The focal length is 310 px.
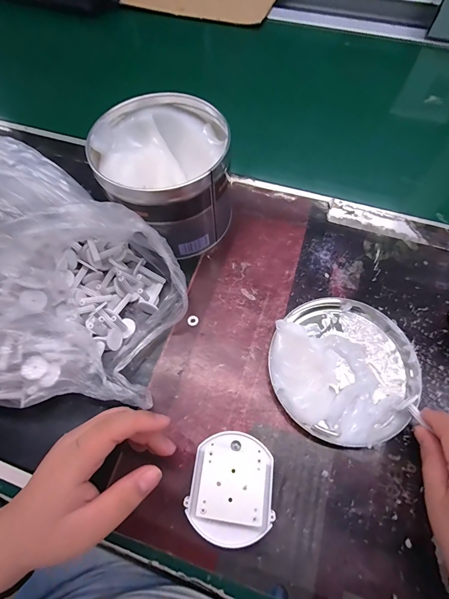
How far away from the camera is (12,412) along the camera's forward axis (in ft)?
0.933

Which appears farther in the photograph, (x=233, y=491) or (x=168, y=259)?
(x=168, y=259)

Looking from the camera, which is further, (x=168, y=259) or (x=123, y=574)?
(x=123, y=574)

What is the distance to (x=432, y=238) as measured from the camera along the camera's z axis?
1.146 ft

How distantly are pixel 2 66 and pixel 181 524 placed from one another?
1363 millimetres

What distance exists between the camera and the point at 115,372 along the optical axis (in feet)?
0.902

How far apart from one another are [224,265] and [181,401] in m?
0.145

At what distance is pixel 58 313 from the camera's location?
11.21 inches

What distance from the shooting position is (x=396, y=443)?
0.262 meters

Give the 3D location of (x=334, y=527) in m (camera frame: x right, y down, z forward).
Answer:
(0.083, 0.172, 0.238)

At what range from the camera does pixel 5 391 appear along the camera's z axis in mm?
260

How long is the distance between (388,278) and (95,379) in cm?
30.2

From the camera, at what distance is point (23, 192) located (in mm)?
242

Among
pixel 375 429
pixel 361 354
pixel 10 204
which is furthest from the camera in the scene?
pixel 361 354

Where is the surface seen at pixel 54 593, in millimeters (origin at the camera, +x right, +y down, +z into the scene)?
(-191, 329, 353)

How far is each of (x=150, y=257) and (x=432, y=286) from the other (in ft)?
0.950

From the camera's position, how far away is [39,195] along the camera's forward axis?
247 mm

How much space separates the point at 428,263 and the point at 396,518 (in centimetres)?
24.3

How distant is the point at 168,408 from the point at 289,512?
0.412 feet

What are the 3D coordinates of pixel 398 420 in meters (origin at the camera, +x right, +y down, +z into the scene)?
(0.147, 0.102, 0.266)

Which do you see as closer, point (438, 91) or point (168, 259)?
point (168, 259)

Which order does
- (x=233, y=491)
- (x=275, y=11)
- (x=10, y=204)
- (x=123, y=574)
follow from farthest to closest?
(x=275, y=11) → (x=123, y=574) → (x=10, y=204) → (x=233, y=491)

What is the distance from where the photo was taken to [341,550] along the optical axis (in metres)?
0.231
